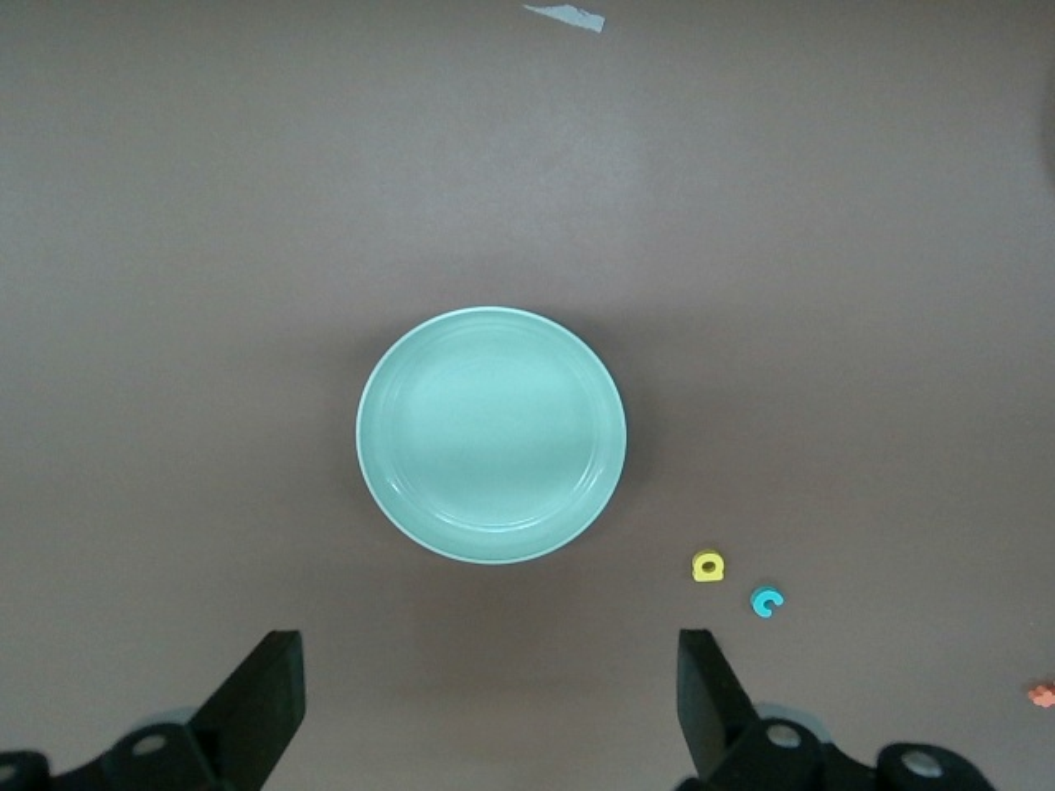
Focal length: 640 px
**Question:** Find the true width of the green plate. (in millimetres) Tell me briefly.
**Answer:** Something like 197 millimetres.

